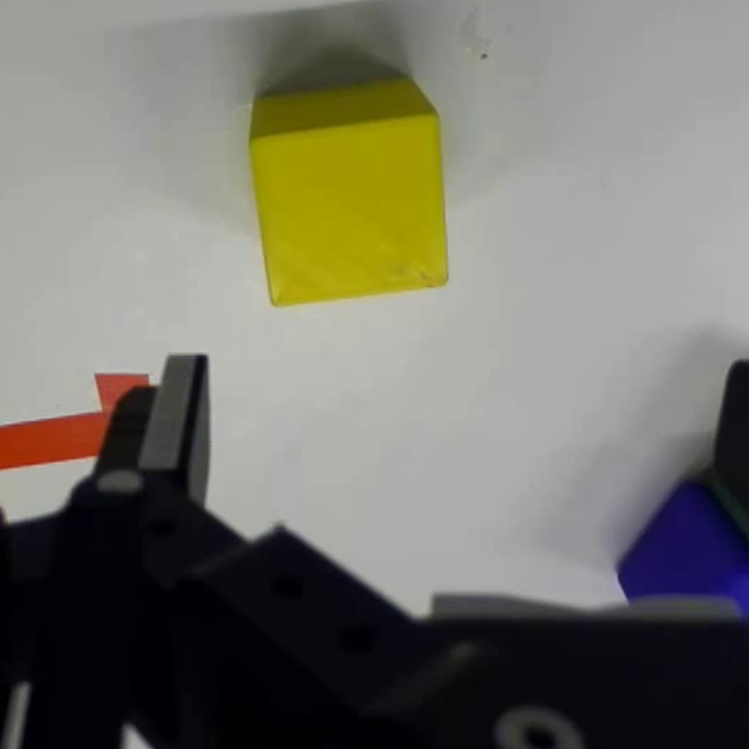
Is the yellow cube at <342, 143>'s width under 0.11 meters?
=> Yes
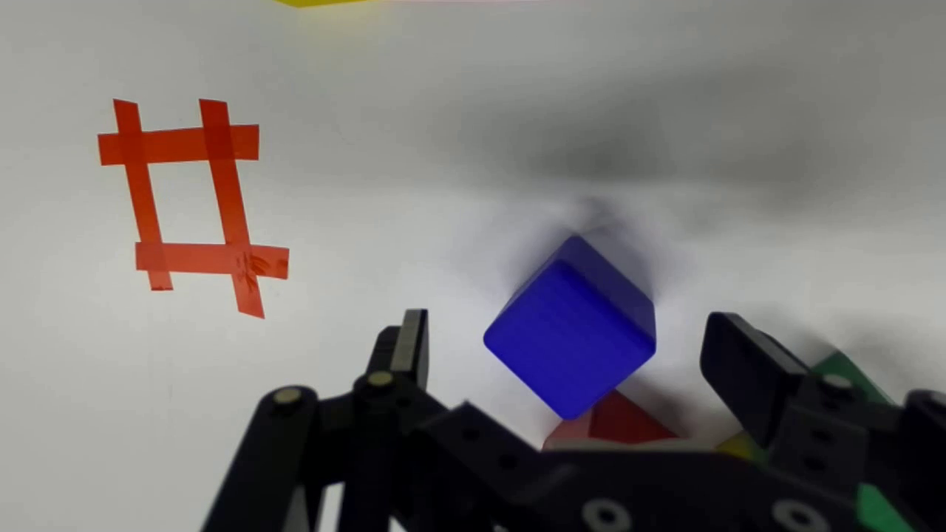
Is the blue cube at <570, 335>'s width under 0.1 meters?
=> Yes
